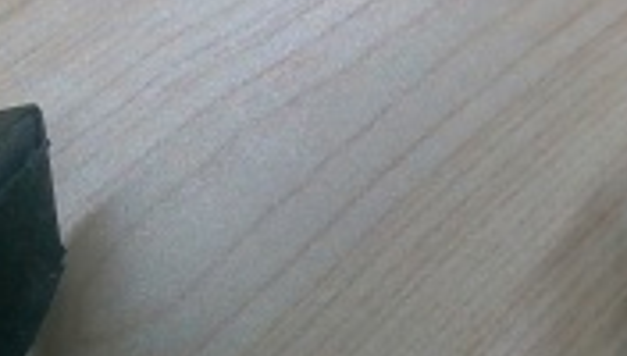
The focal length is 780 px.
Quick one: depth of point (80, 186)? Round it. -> Approximately 11 cm
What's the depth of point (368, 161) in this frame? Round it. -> Approximately 11 cm
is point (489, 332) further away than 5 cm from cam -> Yes
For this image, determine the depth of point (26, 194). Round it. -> Approximately 8 cm
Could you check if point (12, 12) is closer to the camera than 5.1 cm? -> No
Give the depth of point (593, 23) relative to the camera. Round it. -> Approximately 12 cm
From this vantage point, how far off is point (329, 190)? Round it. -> Approximately 11 cm
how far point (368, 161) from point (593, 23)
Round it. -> Approximately 4 cm
